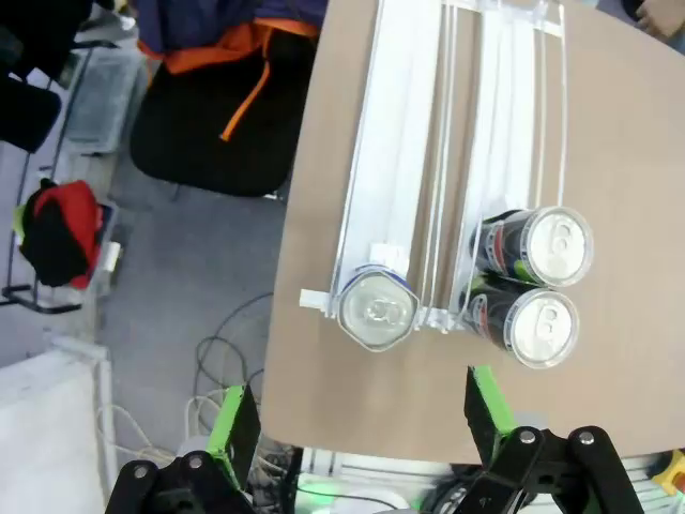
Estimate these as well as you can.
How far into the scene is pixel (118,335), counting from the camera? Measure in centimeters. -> Approximately 133.5 cm.
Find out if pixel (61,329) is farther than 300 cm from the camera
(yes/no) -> No.
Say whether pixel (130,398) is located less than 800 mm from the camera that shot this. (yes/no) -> No.
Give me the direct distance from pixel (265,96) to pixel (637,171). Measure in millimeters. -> Approximately 804 mm.
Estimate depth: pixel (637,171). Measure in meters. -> Approximately 0.371 m.
